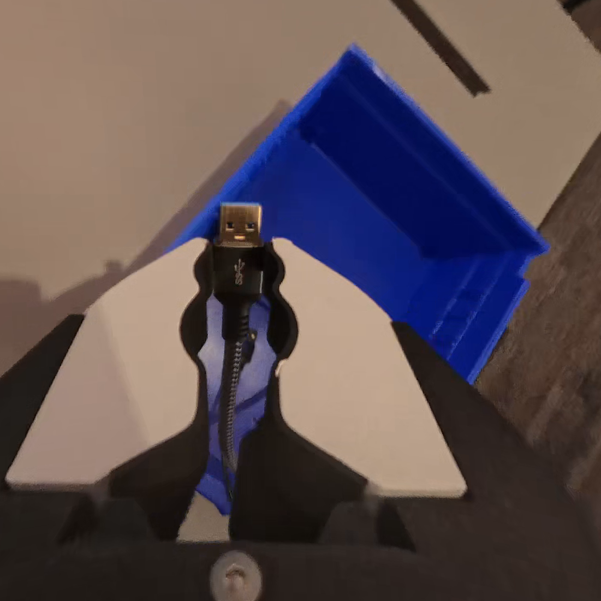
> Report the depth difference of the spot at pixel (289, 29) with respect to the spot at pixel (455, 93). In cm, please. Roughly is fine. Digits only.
-8
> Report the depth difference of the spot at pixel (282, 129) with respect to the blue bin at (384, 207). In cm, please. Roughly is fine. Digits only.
-14
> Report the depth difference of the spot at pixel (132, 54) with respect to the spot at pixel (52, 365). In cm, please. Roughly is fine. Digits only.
25
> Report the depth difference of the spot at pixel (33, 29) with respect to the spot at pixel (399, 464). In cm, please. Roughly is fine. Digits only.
23
